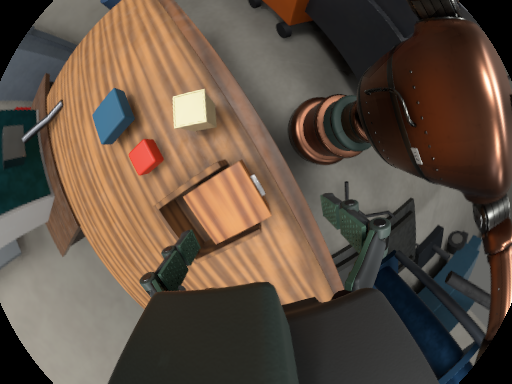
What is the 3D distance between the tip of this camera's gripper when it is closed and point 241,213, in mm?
245

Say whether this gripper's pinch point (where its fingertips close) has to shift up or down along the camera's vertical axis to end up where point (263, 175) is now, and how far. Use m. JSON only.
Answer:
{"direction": "up", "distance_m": 0.080}

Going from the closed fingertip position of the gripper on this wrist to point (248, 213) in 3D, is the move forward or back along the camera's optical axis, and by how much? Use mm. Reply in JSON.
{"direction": "forward", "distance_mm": 241}

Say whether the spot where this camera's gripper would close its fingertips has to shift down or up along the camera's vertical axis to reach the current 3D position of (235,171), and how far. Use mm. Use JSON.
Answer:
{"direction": "up", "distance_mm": 80}

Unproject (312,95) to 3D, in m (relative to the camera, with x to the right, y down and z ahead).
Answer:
(0.465, -0.794, 1.174)

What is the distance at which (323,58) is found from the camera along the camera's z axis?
107.6cm

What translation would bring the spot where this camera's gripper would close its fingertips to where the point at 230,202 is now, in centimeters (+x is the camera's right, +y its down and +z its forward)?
(-6.3, -0.7, 23.5)

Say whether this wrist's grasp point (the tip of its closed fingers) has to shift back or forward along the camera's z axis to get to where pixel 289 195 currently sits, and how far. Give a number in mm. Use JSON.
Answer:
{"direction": "forward", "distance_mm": 287}

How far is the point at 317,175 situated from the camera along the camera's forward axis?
133.7 centimetres

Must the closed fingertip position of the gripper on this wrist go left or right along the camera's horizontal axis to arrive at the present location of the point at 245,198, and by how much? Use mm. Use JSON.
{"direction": "left", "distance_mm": 26}

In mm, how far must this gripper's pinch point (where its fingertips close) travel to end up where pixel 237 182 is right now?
234

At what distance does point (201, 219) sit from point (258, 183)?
0.174m

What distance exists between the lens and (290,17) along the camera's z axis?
745 mm

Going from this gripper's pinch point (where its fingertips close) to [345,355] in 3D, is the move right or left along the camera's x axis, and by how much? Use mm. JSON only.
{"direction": "right", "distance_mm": 19}

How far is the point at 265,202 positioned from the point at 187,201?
0.660 feet

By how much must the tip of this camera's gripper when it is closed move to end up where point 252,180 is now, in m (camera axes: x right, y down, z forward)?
(-0.010, -0.062, 0.253)

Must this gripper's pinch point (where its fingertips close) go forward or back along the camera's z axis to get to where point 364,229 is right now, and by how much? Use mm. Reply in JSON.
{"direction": "back", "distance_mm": 79}

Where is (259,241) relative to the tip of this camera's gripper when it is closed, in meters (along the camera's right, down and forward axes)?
(0.011, 0.130, 0.367)

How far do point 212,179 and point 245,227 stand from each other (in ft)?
0.477

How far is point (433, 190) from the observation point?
136.6 cm
